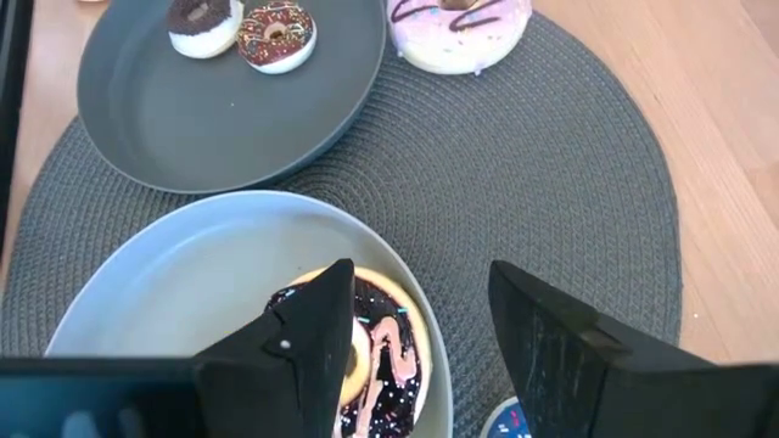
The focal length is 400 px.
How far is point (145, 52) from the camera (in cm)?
27.0
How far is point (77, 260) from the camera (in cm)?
23.0
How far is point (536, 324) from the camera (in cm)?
8.0
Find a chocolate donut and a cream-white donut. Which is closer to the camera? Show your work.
Chocolate donut: at (276, 32), depth: about 24.1 cm
Cream-white donut: at (455, 35), depth: about 21.2 cm
Compare the depths: 21.2 < 24.1
Answer: cream-white donut
